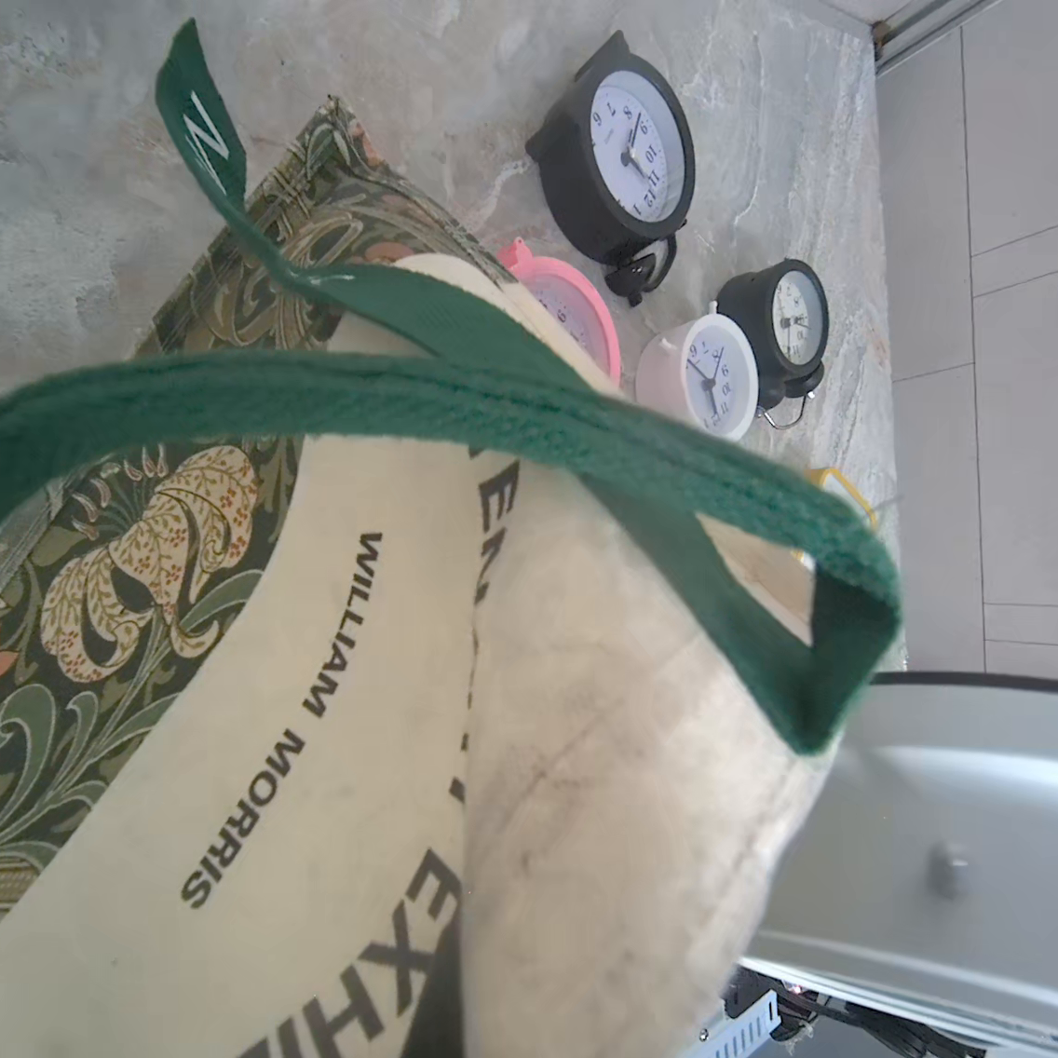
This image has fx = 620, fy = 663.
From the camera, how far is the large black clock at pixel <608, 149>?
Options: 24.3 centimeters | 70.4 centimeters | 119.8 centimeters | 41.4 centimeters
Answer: 41.4 centimeters
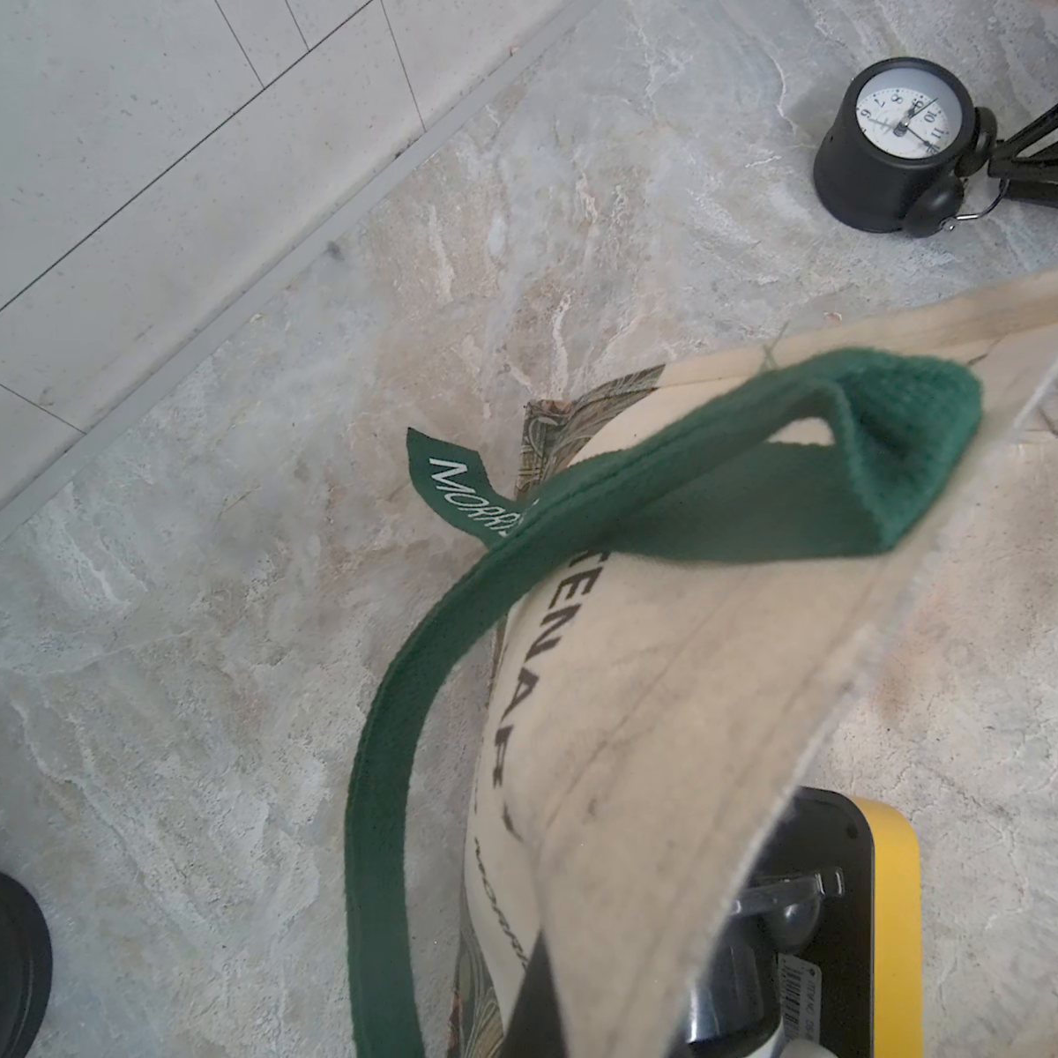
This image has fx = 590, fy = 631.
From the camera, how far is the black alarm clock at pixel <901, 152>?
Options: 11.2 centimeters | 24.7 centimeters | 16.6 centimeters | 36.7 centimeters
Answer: 36.7 centimeters
